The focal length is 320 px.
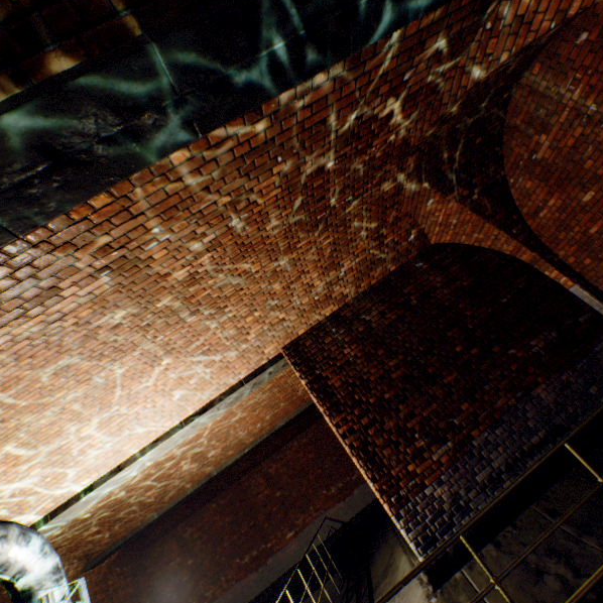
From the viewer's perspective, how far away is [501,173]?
5.60 meters

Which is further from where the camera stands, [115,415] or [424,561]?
[115,415]

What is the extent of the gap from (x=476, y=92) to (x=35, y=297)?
5.28 metres

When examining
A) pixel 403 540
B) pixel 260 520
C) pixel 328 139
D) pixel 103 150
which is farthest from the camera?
pixel 260 520

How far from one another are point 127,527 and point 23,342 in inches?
364

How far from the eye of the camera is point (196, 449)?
8656mm

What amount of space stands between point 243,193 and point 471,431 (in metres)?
4.78

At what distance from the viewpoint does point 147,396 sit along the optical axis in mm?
5022

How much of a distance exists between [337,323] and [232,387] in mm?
2264

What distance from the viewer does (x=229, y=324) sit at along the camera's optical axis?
4.92m

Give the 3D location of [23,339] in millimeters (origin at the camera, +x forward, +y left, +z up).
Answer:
(3008, 2545, -343)

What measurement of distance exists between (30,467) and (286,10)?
20.3ft

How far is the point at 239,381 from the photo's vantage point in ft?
19.6

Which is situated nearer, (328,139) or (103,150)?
(103,150)

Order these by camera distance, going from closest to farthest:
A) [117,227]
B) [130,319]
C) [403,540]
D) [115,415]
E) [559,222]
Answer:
1. [117,227]
2. [130,319]
3. [115,415]
4. [559,222]
5. [403,540]

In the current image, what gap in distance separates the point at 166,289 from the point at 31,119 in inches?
87.3

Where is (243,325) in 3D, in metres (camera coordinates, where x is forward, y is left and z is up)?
(5.12, 0.91, -0.37)

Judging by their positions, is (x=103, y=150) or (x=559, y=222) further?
(x=559, y=222)

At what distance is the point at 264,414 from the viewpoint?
31.5ft

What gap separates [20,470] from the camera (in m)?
4.62

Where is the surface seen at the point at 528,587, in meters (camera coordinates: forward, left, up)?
(3.56, -2.49, -3.13)

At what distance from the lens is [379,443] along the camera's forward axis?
5100 mm

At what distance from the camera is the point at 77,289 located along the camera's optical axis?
9.46 ft
